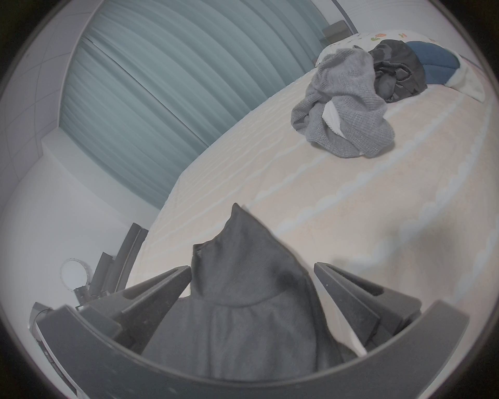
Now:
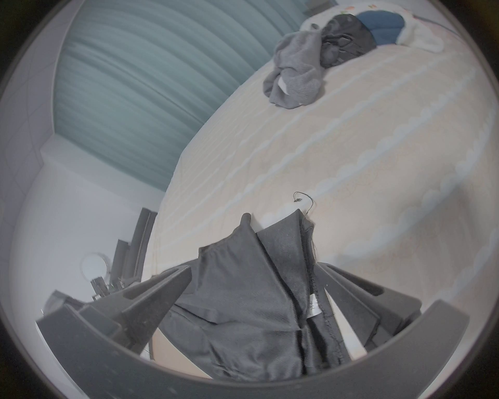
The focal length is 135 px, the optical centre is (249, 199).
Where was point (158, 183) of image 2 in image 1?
[152, 199]
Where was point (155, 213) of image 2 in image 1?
[146, 229]
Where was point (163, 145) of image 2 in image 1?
[163, 162]
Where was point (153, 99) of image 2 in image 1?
[160, 112]
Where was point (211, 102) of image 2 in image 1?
[219, 126]
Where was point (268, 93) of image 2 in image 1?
[298, 126]
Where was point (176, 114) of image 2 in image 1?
[181, 132]
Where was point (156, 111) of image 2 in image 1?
[161, 125]
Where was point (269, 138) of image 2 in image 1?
[311, 204]
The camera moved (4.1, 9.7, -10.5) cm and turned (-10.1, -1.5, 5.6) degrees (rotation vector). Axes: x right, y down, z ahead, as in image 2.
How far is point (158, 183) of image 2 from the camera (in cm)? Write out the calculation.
Match in image 1: (152, 199)
Lens distortion: too large to triangulate
Depth by eye ≈ 211.3 cm
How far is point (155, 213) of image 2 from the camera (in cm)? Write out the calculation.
Match in image 1: (146, 229)
Lens distortion: too large to triangulate
Depth by eye ≈ 198.1 cm
